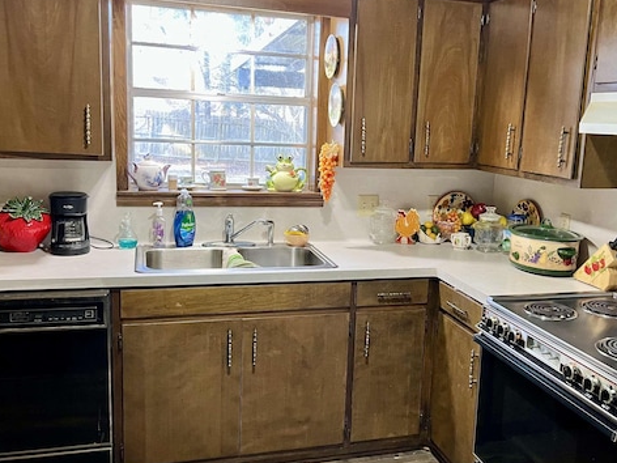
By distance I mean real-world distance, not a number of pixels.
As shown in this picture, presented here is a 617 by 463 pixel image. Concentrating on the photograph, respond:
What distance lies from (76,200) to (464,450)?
6.43 ft

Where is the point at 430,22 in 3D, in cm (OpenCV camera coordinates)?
(58, -99, 304)

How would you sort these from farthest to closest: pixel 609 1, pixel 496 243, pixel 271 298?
pixel 496 243, pixel 271 298, pixel 609 1

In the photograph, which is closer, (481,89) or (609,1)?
(609,1)

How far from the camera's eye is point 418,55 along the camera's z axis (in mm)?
3059

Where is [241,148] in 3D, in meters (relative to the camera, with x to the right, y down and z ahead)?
(-0.34, -0.42, 3.33)

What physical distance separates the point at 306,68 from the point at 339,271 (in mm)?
1193

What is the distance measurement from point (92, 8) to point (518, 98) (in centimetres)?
185

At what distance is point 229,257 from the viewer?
2.98 metres

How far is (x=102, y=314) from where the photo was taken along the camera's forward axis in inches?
98.9

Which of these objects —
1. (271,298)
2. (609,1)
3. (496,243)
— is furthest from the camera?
(496,243)

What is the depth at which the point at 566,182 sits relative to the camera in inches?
98.7

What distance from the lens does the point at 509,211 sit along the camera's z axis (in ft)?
11.2

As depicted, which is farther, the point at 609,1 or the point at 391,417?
the point at 391,417

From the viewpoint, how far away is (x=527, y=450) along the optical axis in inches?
84.2

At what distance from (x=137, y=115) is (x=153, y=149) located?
18 cm

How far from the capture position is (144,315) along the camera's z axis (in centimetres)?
258

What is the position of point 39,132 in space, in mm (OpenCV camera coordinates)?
(-1105, -406, 2732)

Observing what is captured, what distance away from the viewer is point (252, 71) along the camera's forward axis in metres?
3.27

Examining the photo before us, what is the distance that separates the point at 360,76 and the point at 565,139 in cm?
99

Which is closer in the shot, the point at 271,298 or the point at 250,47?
the point at 271,298

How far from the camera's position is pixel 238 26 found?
10.5 feet

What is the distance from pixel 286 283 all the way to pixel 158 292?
1.69 feet
